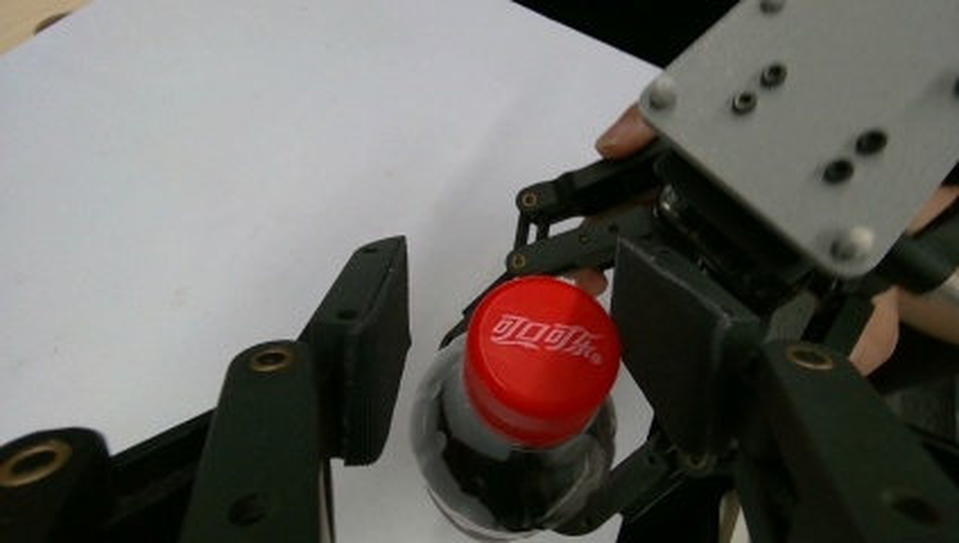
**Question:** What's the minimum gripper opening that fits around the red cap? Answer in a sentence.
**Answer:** The red cap measures 28 millimeters across.

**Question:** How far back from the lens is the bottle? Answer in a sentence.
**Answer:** From where the picture was taken, the bottle is about 88 millimeters away.

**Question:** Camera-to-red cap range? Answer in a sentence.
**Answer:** The range from the camera to the red cap is 90 millimeters.

